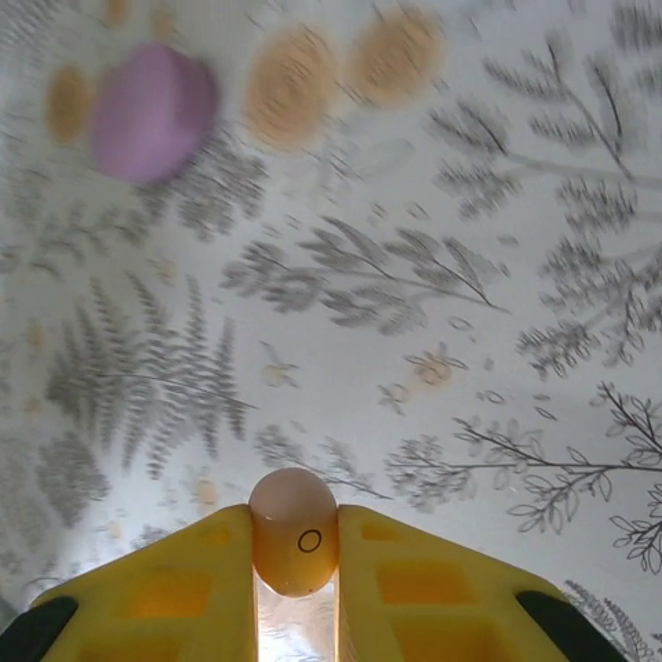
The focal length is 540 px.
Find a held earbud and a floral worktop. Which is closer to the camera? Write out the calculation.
Held earbud: at (294, 539), depth: about 8.6 cm
Floral worktop: at (505, 276), depth: about 15.2 cm
Comparison: 8.6 < 15.2
Closer: held earbud
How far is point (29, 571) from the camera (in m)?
0.346
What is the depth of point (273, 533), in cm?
8.7
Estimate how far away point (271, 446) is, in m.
0.210
